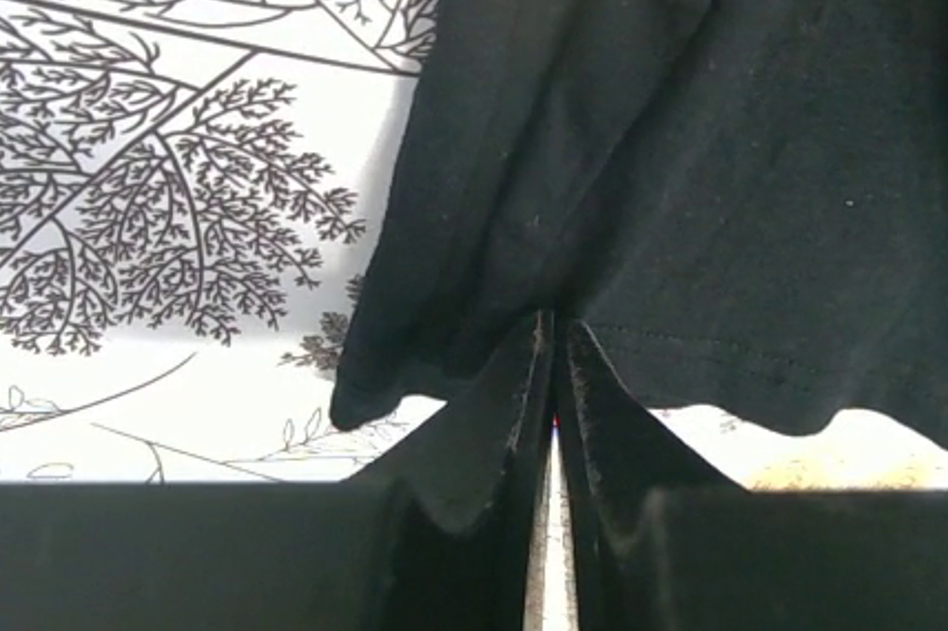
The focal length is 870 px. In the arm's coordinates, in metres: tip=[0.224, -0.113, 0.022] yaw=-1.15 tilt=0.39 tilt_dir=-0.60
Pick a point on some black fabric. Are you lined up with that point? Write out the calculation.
Black fabric: pixel (856, 78)
Where the gripper would land: (547, 325)
Gap right in the picture ~ 0.050 m
Gap up in the picture ~ 0.041 m
Picture right, in the arm's axes = (cos(yaw), sin(yaw)) = (cos(-1.15), sin(-1.15)) = (0.408, -0.913)
Picture up, in the arm's axes = (-sin(yaw), cos(yaw)) = (0.913, 0.408)
Move = gap right * picture right + gap up * picture up = 0.050 * (0.408, -0.913) + 0.041 * (0.913, 0.408) = (0.058, -0.029) m
New position = tip + move = (0.224, -0.113) + (0.058, -0.029) = (0.282, -0.142) m
Length of the move = sqrt(0.058**2 + (-0.029)**2) = 0.065 m
Lined up (within 0.02 m)? 0.065 >= 0.02, so no
